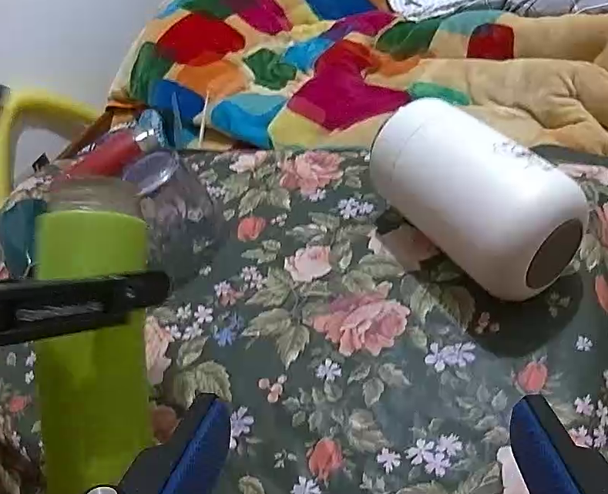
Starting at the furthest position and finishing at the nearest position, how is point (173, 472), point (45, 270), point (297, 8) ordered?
1. point (297, 8)
2. point (45, 270)
3. point (173, 472)

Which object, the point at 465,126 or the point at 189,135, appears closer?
the point at 465,126

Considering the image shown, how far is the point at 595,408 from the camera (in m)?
0.216

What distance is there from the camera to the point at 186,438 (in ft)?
0.316

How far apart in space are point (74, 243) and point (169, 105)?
623 millimetres

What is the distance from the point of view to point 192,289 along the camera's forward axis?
1.189 ft

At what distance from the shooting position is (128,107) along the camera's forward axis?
0.955 meters

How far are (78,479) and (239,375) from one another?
126 mm

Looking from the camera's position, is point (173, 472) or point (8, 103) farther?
point (8, 103)

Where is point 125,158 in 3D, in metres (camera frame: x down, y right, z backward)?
(-0.092, -0.184, -0.461)

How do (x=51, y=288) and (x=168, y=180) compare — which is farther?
(x=168, y=180)

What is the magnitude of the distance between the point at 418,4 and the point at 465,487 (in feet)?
3.150

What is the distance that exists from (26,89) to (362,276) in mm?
1489

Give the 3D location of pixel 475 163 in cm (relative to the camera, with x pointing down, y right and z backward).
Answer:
(-4.8, 9.5, -25.4)

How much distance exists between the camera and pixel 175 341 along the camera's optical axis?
1.083 feet

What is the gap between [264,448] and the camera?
10.11 inches

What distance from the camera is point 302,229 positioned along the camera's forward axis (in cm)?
37.3

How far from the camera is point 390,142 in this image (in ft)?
0.989

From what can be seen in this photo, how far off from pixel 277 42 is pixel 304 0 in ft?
0.577

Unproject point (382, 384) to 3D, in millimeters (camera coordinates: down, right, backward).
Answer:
(80, 45, -265)

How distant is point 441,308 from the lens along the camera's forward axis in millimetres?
290

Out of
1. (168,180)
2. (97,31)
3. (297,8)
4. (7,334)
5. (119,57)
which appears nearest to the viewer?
(7,334)

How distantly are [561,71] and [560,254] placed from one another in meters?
0.438
